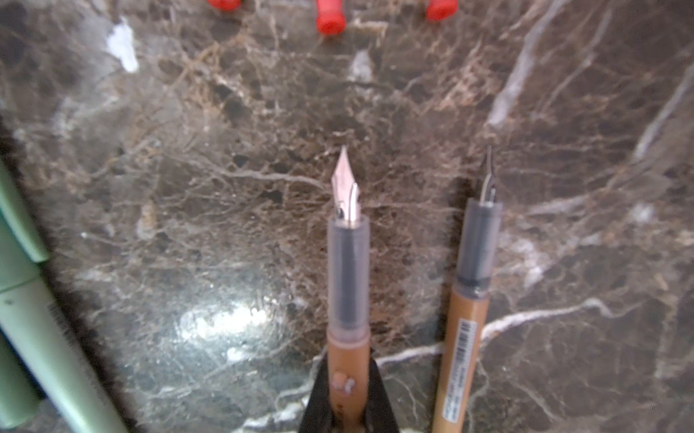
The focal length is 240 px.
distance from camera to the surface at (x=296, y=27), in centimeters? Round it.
Somewhere near 7 centimeters.
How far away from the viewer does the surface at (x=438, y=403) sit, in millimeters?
It's 97 millimeters away.
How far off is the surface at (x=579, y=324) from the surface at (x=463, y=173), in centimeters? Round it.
Approximately 8 centimeters.
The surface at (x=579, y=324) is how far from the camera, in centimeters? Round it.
10 centimeters or so.
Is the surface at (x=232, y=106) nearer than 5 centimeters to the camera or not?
no
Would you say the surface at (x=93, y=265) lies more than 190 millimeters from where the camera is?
no
